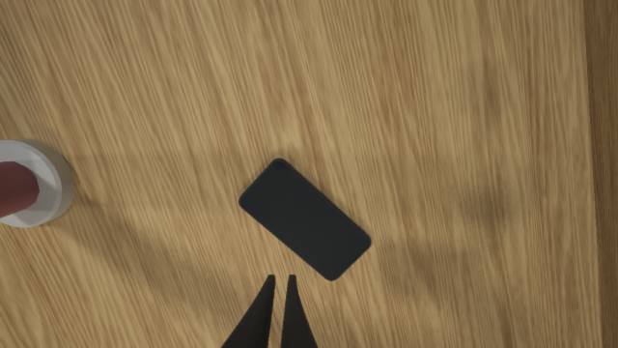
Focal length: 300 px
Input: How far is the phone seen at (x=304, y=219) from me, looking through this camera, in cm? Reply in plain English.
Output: I'd say 32.0 cm.
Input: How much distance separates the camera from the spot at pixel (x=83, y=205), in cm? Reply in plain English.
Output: 32.0 cm or so.
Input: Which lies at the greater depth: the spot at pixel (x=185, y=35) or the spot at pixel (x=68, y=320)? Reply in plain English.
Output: Looks like the spot at pixel (x=68, y=320).
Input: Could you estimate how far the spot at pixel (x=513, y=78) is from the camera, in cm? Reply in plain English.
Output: It's about 30.2 cm away.
